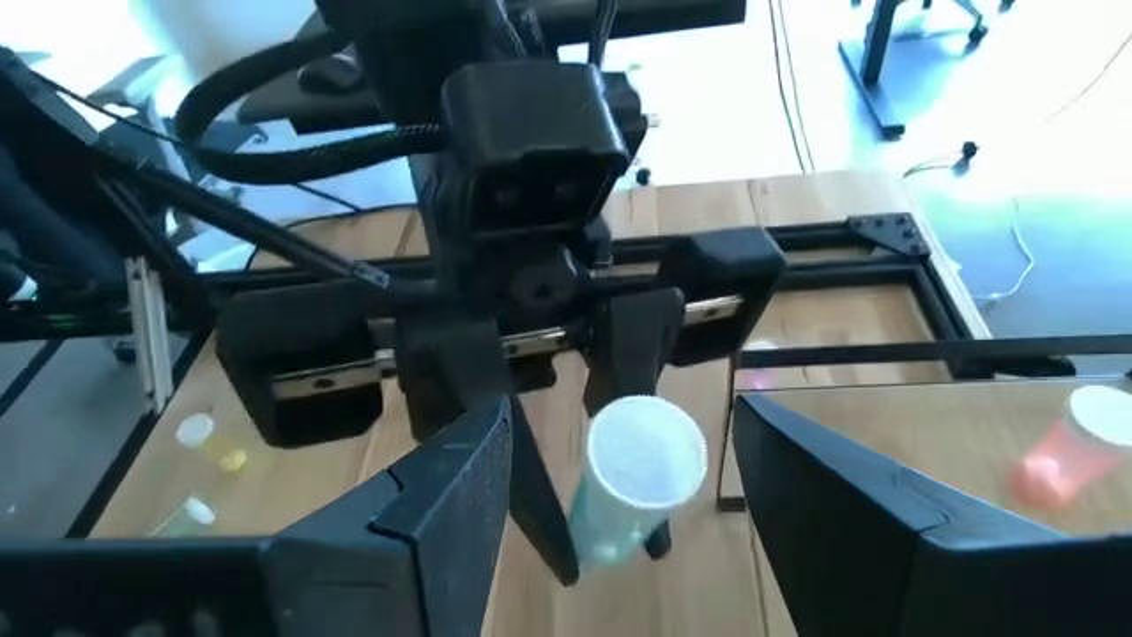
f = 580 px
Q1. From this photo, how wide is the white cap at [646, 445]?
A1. approximately 29 mm

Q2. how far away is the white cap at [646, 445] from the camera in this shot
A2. approximately 133 mm

